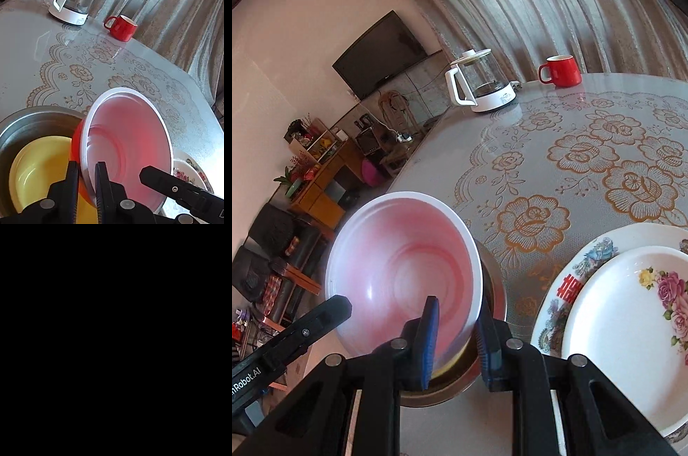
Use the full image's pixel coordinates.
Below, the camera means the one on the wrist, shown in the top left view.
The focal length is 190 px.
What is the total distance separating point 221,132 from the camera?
0.718 metres

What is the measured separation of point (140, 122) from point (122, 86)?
0.289 m

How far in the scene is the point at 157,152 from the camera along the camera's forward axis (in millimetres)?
189

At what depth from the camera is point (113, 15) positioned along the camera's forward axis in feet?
5.636

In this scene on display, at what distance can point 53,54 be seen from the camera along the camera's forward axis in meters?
0.400

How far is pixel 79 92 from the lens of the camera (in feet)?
1.179

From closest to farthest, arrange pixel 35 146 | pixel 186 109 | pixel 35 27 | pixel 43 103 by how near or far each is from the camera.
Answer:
pixel 35 146 < pixel 43 103 < pixel 35 27 < pixel 186 109

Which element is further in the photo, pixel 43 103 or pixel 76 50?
pixel 76 50

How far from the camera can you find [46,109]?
211mm

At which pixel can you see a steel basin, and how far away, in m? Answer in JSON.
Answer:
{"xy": [0, 136], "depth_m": 0.157}

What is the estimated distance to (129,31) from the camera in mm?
688

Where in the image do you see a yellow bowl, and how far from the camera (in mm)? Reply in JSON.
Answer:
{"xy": [37, 173], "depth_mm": 198}

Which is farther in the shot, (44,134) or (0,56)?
(0,56)

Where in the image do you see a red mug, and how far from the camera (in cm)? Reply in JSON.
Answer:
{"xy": [122, 28], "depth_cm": 67.8}

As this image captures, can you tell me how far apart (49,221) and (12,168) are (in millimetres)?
112

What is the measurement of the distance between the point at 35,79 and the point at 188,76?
894 millimetres

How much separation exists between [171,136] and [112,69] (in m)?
0.231

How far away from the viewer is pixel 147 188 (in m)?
0.176

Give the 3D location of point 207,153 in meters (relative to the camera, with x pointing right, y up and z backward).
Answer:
(0.297, -0.122, -0.518)

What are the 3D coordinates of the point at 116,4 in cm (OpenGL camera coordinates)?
(7.5, 105.2, -165.3)
